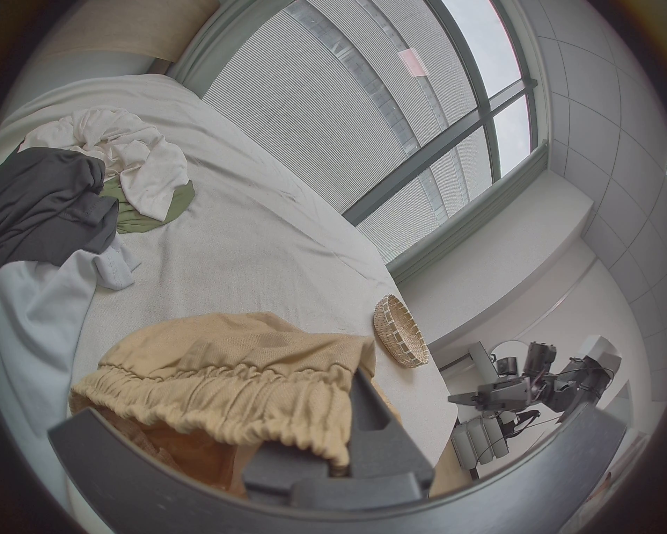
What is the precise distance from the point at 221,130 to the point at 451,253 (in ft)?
7.299

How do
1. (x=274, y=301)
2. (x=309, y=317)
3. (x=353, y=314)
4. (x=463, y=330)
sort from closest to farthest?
(x=274, y=301) < (x=309, y=317) < (x=353, y=314) < (x=463, y=330)

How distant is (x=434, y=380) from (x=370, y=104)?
1.643 m

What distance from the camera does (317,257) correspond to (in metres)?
0.548

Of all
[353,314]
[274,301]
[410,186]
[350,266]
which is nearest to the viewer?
[274,301]

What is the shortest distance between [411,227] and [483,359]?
175.0cm

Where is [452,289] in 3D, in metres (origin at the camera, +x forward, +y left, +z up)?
(1.705, -1.264, -0.239)

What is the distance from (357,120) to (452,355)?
2679mm

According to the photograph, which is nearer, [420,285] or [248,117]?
[248,117]

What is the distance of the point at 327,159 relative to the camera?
1152 millimetres

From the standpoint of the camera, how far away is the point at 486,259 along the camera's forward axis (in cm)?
156.1

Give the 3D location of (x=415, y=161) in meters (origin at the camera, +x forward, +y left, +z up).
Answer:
(1.237, -0.648, 0.839)

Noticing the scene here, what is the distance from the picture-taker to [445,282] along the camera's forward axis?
1772 millimetres

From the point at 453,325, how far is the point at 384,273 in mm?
1087

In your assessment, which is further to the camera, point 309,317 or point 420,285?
point 420,285

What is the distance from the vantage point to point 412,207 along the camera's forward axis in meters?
1.494

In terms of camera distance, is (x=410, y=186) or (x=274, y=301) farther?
(x=410, y=186)

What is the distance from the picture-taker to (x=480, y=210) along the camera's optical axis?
152.0 centimetres

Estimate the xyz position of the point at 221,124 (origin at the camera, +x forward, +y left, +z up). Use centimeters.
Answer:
(58.0, 48.9, 62.1)

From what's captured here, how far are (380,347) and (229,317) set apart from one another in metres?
0.439

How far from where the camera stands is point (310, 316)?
0.361 metres

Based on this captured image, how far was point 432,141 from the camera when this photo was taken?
1.179 metres

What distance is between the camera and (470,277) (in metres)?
1.623
